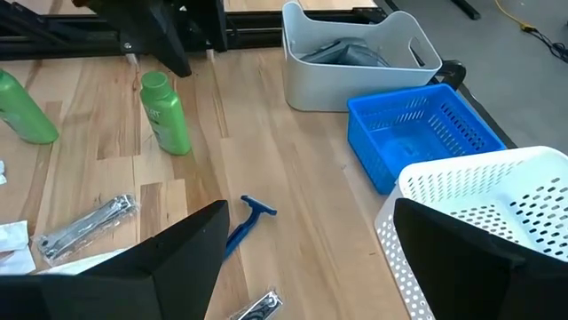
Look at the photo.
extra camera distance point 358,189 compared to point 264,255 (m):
0.06
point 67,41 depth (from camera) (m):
0.38
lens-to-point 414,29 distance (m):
0.41
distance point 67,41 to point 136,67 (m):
0.09
